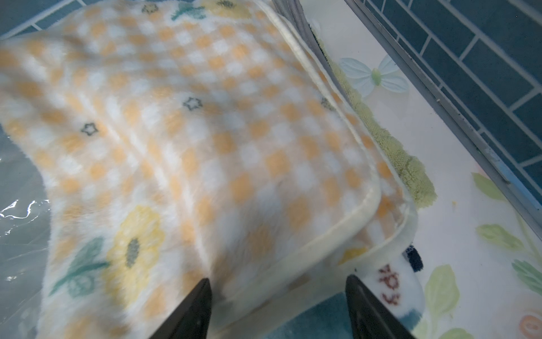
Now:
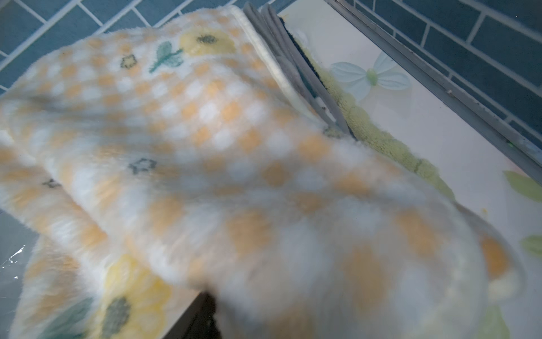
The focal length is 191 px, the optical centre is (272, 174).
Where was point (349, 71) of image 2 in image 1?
[356, 68]
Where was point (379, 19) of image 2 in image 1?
[386, 21]
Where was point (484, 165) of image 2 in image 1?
[459, 166]
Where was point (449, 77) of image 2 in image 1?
[439, 87]
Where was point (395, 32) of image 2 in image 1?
[398, 37]
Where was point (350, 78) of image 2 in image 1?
[356, 75]
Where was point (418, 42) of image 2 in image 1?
[418, 51]
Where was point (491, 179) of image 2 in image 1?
[462, 178]
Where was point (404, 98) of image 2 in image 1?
[402, 100]
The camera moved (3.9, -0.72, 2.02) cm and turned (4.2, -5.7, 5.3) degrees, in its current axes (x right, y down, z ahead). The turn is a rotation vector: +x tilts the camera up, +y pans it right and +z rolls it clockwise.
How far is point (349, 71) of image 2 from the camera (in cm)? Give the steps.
Same point in image 1: (356, 68)
Lens distortion: small, but non-square pixels can throw off triangulation
Depth by eye ≈ 30.2 cm
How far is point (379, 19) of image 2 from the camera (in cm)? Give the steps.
Same point in image 1: (386, 21)
Lens distortion: small, but non-square pixels can throw off triangulation
Depth by eye ≈ 37.2 cm
